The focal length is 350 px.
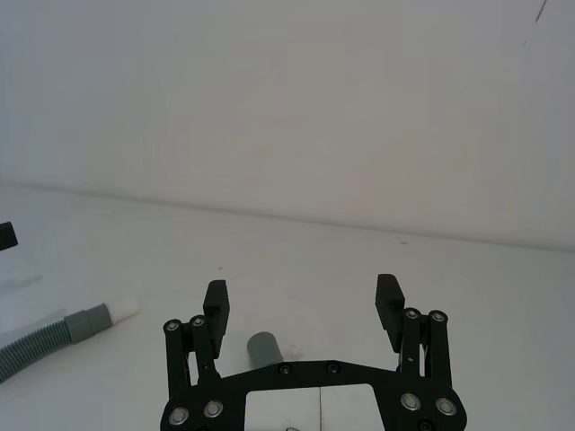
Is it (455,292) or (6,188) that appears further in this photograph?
(6,188)

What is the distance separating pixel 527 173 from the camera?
1.704 ft

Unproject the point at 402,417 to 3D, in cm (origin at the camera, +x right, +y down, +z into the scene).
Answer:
(3.1, 5.6, 9.7)

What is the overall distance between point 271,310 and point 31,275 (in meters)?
0.294

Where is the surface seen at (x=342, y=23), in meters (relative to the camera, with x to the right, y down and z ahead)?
(0.070, -0.251, 0.458)

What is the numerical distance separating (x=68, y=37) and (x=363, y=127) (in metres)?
0.458

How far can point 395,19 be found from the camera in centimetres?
44.7

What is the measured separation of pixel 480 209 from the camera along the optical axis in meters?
0.557

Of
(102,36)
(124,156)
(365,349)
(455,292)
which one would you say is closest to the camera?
(365,349)

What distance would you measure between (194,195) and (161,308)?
0.278 meters

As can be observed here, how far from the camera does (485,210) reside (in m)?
0.556

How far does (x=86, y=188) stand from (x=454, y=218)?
65.1 centimetres

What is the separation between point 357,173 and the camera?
0.560 metres

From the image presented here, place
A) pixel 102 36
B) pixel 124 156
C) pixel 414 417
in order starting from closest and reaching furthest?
pixel 414 417 → pixel 102 36 → pixel 124 156

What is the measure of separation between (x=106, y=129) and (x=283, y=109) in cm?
30.6

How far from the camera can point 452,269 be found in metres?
0.465

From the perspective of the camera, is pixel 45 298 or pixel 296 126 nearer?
pixel 45 298

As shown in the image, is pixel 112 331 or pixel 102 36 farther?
pixel 102 36

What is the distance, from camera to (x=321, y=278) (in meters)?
0.435

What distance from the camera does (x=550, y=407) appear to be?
312 millimetres

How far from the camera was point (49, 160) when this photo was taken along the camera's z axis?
0.636m

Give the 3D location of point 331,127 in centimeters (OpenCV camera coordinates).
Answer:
(6.4, -13.2, 53.0)

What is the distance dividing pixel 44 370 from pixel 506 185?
62.1 centimetres
